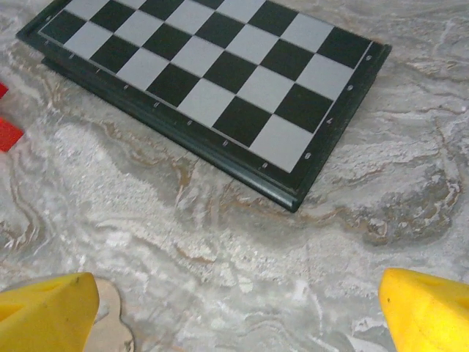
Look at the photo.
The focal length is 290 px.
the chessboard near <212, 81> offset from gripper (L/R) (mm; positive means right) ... -22
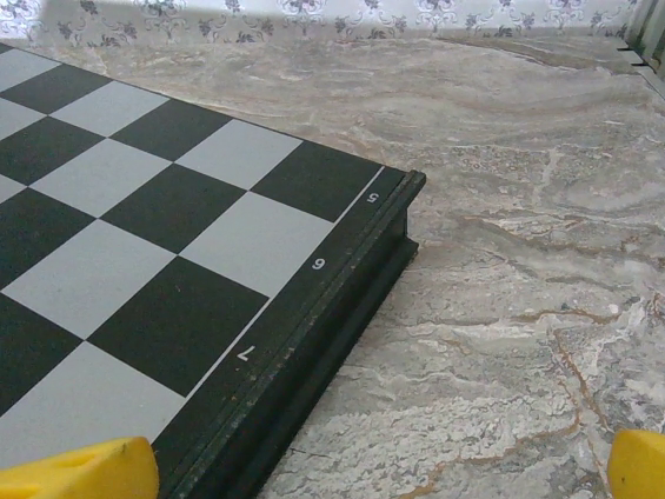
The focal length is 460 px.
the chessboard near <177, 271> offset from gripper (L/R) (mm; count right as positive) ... -69
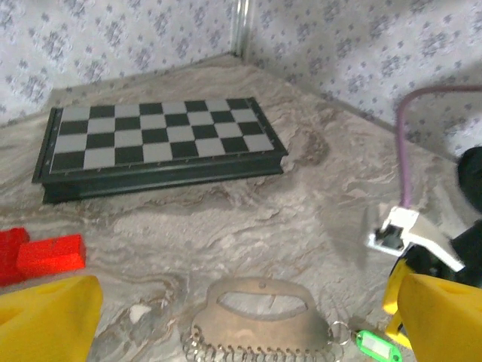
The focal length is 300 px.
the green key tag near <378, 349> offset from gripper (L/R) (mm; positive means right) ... 139
